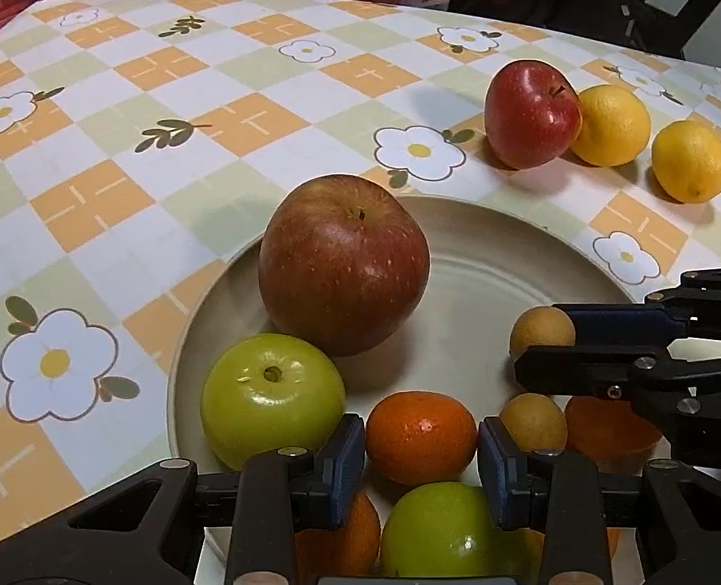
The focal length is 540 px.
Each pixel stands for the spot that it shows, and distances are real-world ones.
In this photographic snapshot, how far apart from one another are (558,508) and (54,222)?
263 millimetres

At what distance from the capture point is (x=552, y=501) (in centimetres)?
8.2

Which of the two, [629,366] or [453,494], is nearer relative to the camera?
[453,494]

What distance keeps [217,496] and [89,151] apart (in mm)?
258

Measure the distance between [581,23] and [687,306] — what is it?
1.246 metres

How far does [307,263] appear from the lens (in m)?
0.169

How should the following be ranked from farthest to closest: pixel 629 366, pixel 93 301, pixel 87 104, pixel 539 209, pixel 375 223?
pixel 87 104, pixel 539 209, pixel 93 301, pixel 375 223, pixel 629 366

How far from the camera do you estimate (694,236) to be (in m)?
0.292

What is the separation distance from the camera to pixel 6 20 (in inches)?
22.01

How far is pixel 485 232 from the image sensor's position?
0.241 meters

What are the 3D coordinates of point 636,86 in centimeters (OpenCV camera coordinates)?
(25.6, -19.9, 43.2)

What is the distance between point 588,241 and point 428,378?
0.137 m

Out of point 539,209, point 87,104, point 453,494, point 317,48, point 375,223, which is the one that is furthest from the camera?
point 317,48

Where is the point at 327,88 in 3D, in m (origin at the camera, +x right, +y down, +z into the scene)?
(-0.024, -0.138, 0.345)

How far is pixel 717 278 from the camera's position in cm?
19.1

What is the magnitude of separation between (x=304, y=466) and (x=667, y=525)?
0.073 metres

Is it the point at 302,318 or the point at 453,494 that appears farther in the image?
the point at 302,318

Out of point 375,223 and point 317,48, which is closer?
point 375,223

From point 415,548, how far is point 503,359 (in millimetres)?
108

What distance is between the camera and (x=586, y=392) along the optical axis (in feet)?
0.548

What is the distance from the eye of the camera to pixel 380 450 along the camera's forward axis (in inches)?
5.99

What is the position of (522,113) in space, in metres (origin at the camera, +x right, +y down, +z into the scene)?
(0.087, -0.099, 0.273)

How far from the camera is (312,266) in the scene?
0.169 m
